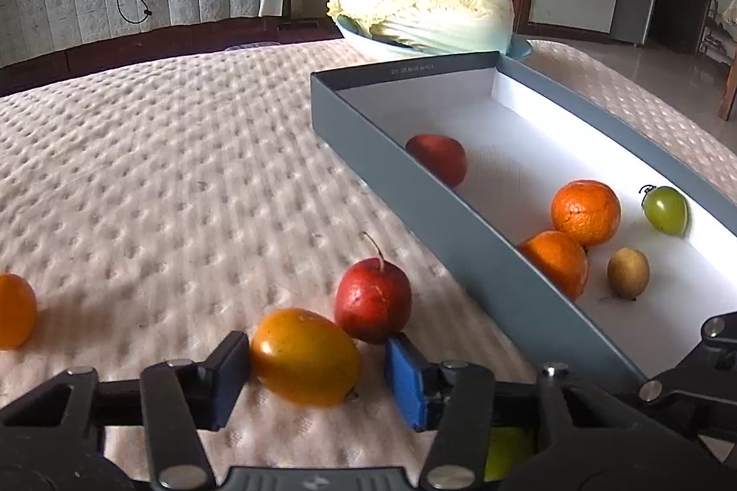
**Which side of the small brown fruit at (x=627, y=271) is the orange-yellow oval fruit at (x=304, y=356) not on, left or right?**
right

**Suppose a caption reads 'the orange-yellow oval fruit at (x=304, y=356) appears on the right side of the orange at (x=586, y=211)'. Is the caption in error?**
yes

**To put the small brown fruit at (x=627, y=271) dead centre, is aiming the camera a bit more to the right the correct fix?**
yes

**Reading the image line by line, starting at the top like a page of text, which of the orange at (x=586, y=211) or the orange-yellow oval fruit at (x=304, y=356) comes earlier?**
the orange

